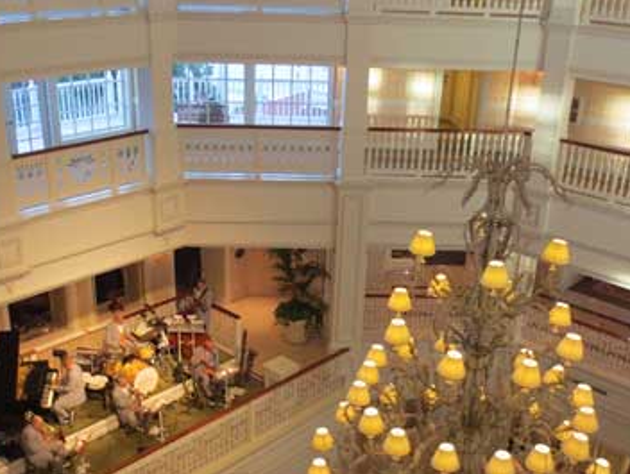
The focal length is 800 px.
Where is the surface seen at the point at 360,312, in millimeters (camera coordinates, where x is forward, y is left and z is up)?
(11610, -664, -1101)

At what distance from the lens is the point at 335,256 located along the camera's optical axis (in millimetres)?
11228

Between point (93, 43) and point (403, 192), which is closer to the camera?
point (93, 43)

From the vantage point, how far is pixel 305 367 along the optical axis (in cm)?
1087

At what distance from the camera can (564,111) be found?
1081 cm

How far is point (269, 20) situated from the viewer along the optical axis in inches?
398

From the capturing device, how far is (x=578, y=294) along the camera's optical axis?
46.7 ft

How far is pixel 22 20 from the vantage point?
836cm

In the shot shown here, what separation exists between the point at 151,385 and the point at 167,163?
2.91 metres

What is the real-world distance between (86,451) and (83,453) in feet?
0.27

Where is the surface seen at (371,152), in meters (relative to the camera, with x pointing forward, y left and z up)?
(11.07, -0.78, 1.16)

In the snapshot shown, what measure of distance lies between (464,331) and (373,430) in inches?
39.3

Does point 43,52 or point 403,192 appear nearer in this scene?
point 43,52

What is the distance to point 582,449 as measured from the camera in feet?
18.0

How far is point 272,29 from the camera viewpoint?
10143 millimetres

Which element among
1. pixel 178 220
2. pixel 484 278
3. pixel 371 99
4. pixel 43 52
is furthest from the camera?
pixel 371 99

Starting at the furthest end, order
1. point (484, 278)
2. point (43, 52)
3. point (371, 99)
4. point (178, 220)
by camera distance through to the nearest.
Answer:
point (371, 99) > point (178, 220) > point (43, 52) > point (484, 278)

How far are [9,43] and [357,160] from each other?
15.3 feet

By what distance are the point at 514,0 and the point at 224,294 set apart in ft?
22.7

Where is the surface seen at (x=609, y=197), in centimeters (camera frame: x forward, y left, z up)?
(1049, -383, 51)

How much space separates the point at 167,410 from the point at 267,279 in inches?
170

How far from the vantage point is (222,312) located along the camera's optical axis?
39.4ft

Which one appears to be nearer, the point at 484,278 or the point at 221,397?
the point at 484,278
